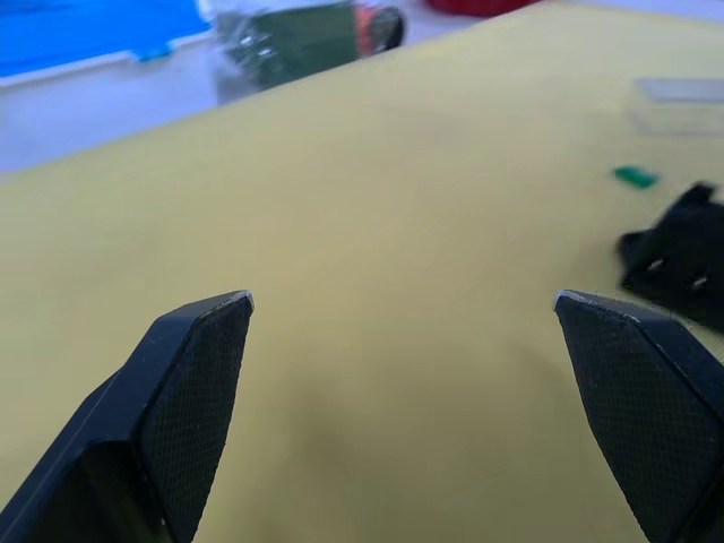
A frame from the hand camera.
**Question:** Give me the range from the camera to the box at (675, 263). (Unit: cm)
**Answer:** 16.1cm from the camera.

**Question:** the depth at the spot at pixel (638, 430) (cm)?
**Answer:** 7.2cm.

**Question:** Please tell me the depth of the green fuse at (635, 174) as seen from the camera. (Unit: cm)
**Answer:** Estimated at 23.8cm.

